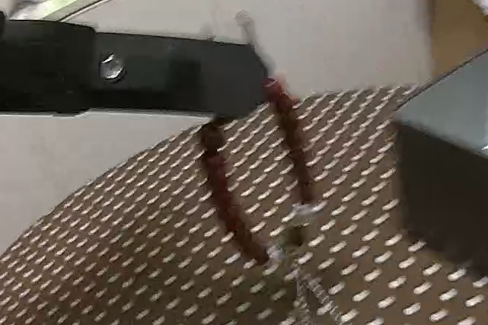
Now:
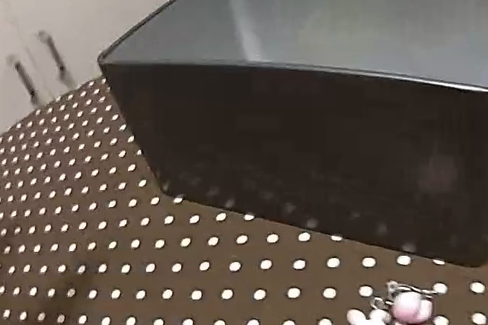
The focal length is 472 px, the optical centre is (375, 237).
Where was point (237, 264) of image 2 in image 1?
[464, 324]
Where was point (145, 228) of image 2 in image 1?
[380, 265]
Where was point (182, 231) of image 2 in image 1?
[416, 278]
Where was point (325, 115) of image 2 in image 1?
out of view
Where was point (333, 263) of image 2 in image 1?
out of view
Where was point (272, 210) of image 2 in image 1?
out of view
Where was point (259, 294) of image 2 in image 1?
out of view
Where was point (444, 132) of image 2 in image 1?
out of view
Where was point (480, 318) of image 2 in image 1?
out of view
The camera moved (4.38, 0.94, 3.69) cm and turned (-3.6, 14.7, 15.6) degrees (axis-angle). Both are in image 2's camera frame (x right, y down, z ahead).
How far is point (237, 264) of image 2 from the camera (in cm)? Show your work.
Same point in image 1: (464, 324)
Lens distortion: small
Corrected for the turn = (464, 324) rotated by (3.6, -14.7, -15.6) degrees = (359, 282)
Disparity in x = 359 − 237 = 122 px
Pixels from centre = 359 − 375 = -16 px
Depth = (focal length × move right − pixels from centre × move ahead) ÷ disparity = (472 × 4.38 − (-16) × 3.69) ÷ 122 = (2067.36 − (-59.04)) ÷ 122 = 2126.4 ÷ 122 = 17.4 cm
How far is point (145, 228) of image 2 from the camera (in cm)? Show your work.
Same point in image 1: (380, 265)
Lens distortion: too large to triangulate
Depth ≈ 18.1 cm
